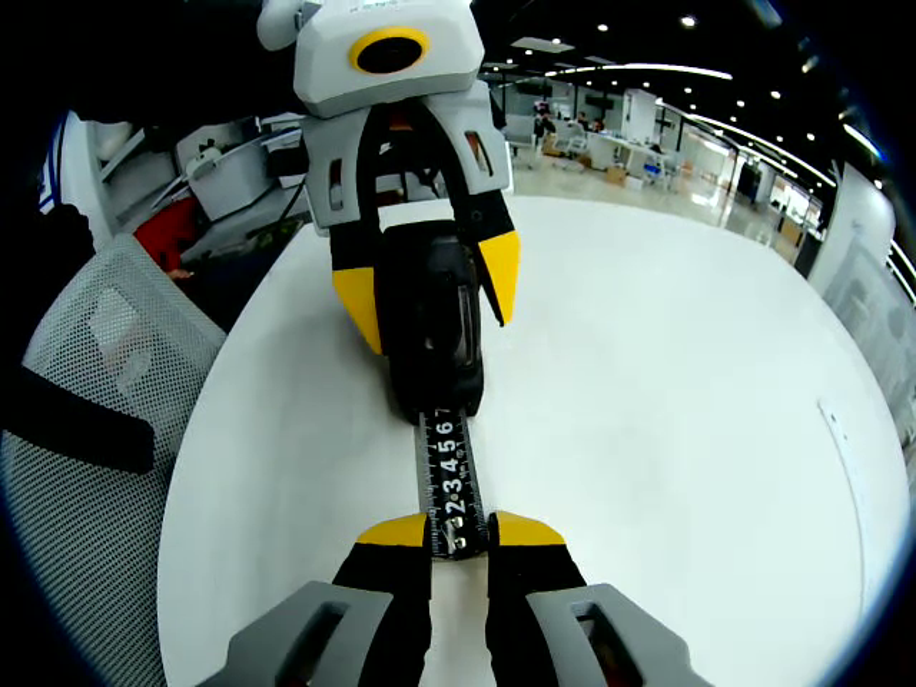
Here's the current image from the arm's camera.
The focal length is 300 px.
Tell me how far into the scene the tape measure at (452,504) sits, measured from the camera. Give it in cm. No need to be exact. About 12cm
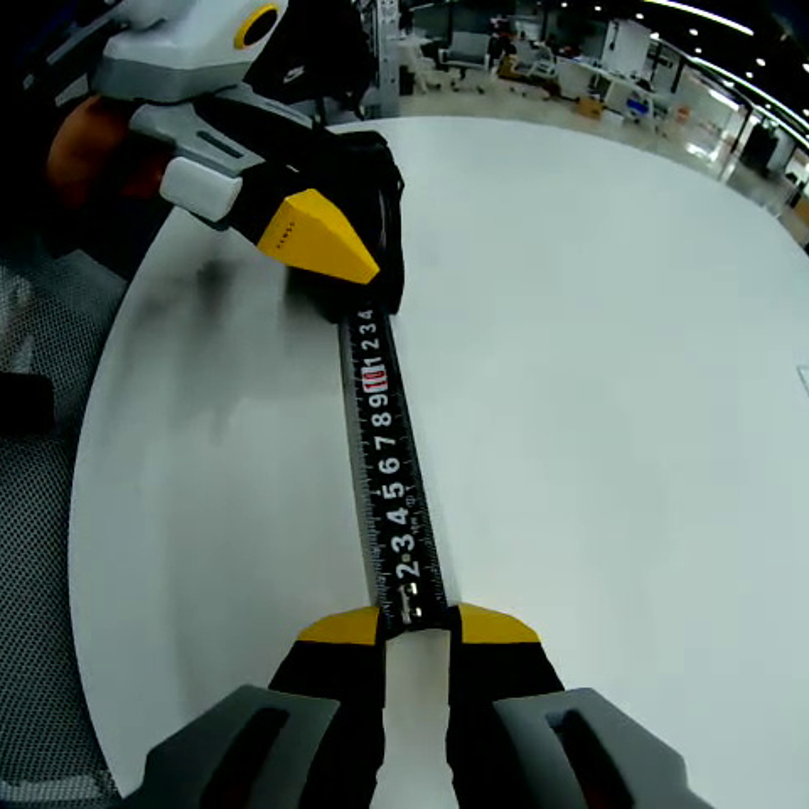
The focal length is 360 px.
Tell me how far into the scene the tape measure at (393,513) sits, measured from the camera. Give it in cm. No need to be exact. About 12cm
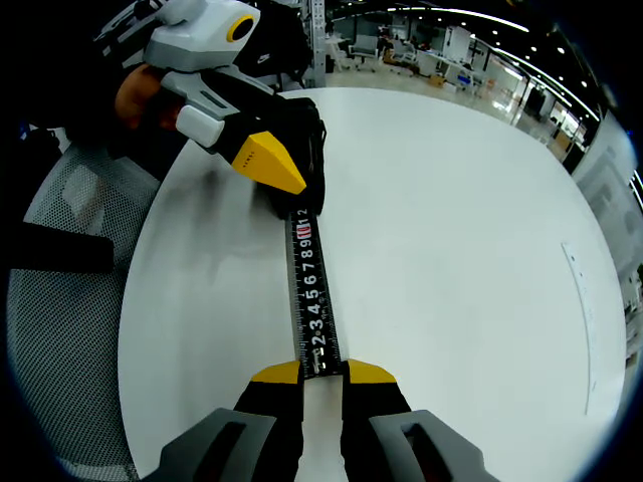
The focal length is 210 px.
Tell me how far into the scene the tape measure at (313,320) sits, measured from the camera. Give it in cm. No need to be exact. About 12cm
